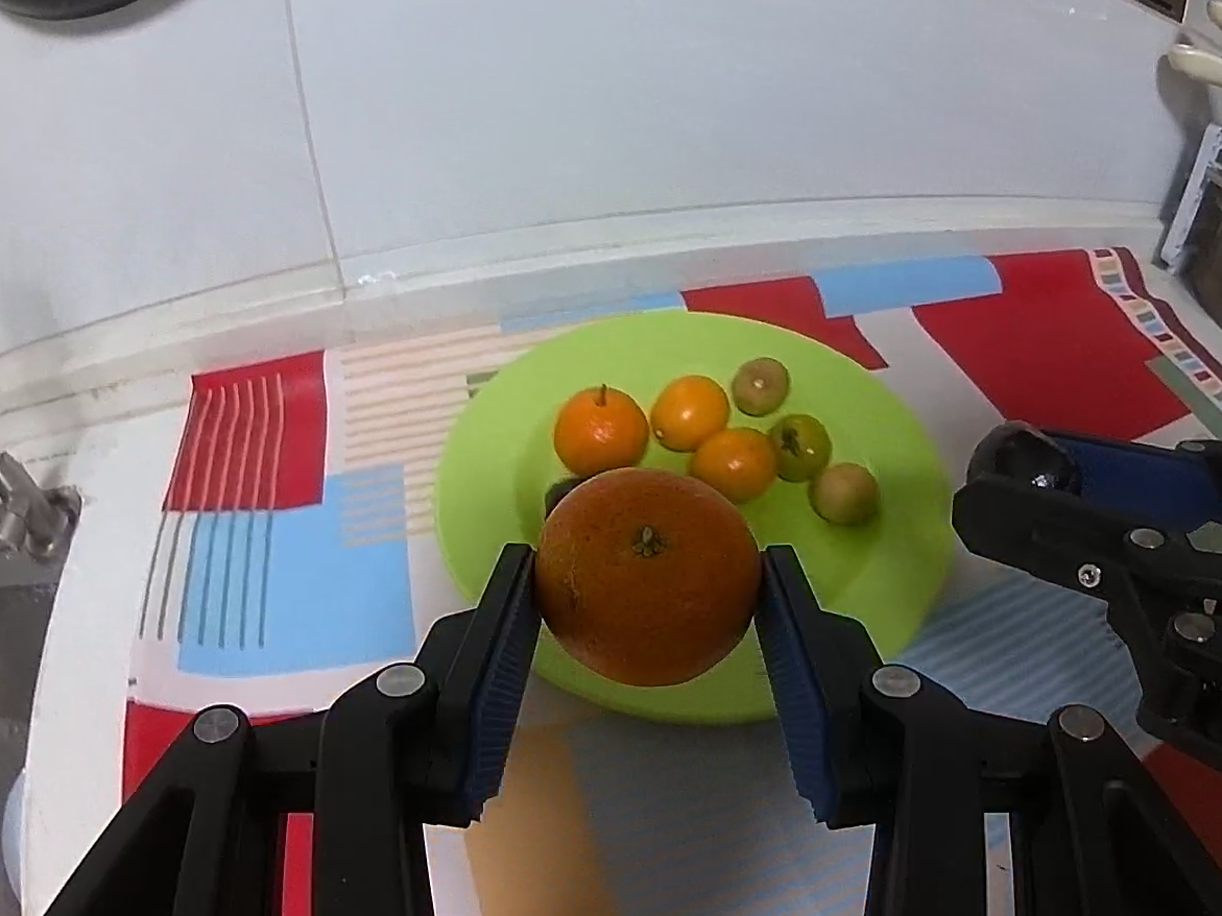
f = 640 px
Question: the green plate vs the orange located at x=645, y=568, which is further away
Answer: the green plate

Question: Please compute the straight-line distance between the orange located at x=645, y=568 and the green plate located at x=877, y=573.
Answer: 166 mm

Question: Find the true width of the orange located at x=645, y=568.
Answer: 38 mm

